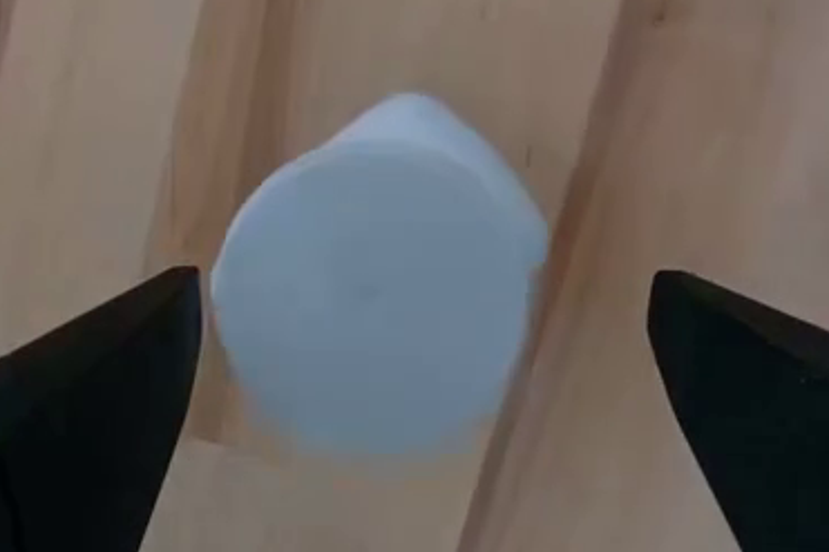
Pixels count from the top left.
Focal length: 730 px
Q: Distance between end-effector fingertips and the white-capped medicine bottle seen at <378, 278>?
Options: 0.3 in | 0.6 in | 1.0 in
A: 1.0 in
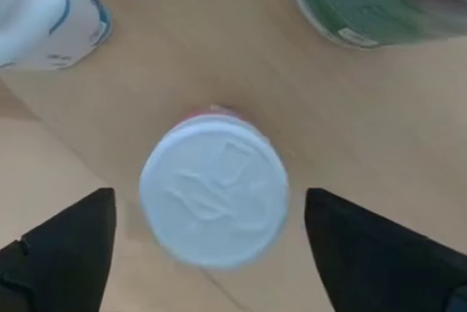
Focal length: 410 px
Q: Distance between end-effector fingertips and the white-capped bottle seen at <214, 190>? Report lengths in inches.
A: 0.2 in
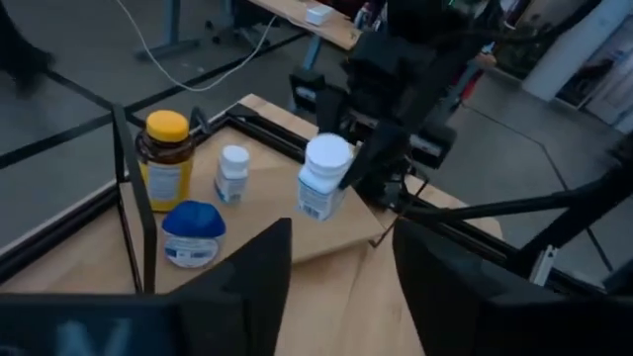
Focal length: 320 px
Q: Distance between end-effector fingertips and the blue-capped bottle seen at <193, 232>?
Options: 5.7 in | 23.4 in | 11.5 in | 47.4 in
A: 11.5 in
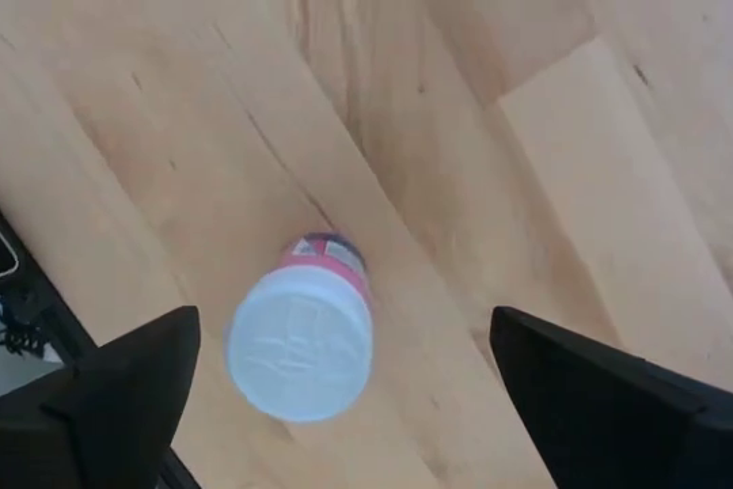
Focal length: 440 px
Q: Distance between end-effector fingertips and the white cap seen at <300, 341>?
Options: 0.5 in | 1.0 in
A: 0.5 in
